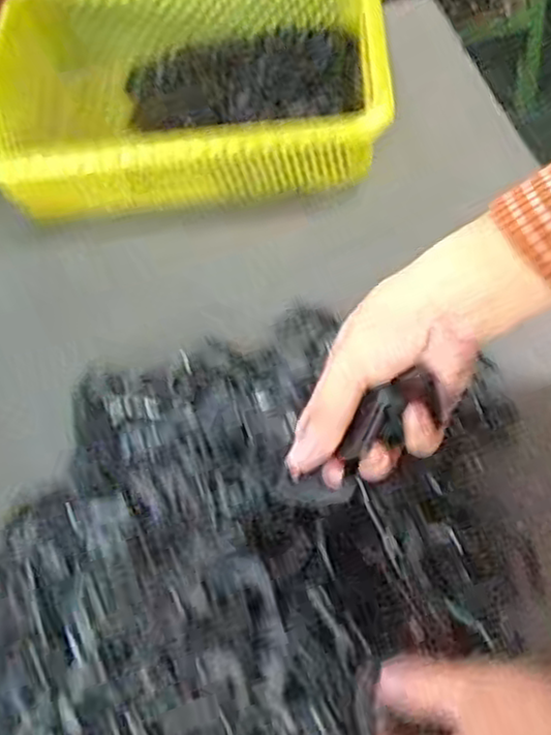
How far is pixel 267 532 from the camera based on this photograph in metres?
0.467

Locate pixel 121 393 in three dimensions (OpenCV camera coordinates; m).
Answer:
(-0.108, 0.016, 0.582)

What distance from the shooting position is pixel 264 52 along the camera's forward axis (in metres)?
0.754

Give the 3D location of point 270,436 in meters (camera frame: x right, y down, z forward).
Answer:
(0.000, 0.043, 0.503)

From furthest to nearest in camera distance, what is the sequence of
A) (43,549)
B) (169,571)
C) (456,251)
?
1. (43,549)
2. (169,571)
3. (456,251)

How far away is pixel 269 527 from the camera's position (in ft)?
1.536

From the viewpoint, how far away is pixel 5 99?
748mm

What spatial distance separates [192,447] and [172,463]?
0.016 m

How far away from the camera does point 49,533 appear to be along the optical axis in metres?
0.526

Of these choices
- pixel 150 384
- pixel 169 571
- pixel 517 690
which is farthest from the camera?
pixel 150 384

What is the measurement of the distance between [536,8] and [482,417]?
3.740ft

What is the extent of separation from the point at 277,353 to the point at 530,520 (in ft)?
0.752

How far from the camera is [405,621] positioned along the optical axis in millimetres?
435

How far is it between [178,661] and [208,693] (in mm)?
25

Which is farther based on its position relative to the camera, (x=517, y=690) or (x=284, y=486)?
(x=284, y=486)

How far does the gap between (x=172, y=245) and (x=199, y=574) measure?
30.2 cm

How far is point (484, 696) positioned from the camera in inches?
11.98

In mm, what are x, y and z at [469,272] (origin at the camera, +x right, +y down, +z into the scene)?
(94, -46, 349)

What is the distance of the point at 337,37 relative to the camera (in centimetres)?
74.5

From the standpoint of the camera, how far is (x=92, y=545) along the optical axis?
506mm

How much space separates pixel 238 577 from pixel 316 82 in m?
0.497

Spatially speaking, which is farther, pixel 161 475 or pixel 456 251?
pixel 161 475

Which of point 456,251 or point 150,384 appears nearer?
point 456,251
